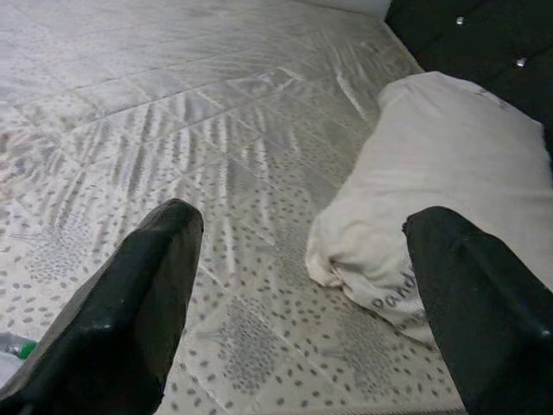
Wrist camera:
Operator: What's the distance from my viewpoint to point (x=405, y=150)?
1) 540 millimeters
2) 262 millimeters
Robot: 1)
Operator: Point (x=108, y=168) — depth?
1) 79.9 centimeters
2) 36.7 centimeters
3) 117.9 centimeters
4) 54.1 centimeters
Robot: 4)
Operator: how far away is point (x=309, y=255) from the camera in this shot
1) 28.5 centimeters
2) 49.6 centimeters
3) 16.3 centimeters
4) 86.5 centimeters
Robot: 2)
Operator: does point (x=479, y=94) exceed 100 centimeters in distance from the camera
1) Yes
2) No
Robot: 2)
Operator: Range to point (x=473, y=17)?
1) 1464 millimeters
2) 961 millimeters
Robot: 2)
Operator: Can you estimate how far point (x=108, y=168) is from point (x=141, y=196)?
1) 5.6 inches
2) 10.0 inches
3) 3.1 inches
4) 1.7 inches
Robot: 3)
